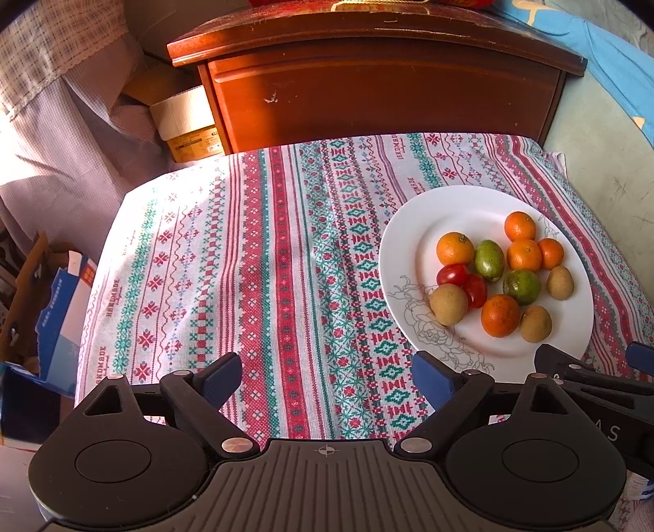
Point to a patterned tablecloth.
=> 254,262
So is pixel 85,330 further from the camera than 570 mm, would you say? Reply YES or NO.
=> NO
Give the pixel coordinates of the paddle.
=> Not in frame
Please tell me the depth of pixel 348,412 as seen from the camera. [mm] Digits only.
=> 186
Need depth of the white plate near 413,228 from the camera. [mm] Digits only.
=> 249
camera to the brown wooden cabinet near 379,94 distance pls
[mm] Digits only.
=> 287
